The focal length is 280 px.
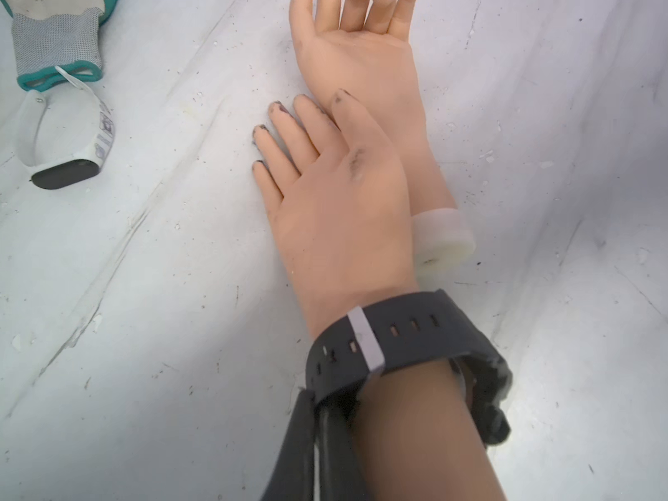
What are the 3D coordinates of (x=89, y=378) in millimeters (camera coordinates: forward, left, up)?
(168, 153, -75)

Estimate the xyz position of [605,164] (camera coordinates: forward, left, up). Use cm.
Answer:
(19.8, -18.2, 5.4)

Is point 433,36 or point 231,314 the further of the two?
point 433,36

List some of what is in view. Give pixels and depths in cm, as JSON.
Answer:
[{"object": "watch", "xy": [385, 343], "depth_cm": 8.4}]

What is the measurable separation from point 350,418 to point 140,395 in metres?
0.150

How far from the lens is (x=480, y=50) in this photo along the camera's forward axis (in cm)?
23.1

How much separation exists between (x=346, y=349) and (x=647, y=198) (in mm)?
230

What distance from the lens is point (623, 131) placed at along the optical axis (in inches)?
8.08

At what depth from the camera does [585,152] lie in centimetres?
20.1

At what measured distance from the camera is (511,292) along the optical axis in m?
0.176

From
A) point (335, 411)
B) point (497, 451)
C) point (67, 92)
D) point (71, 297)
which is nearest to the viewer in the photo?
point (335, 411)

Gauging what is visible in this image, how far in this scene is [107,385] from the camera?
167mm

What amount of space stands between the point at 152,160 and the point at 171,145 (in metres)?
0.019

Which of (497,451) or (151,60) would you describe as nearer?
(497,451)

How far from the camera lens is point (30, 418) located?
0.163 metres

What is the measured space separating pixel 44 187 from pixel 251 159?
15.9 cm

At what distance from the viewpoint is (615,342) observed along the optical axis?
0.166m

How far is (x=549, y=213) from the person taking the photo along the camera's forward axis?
0.190 meters
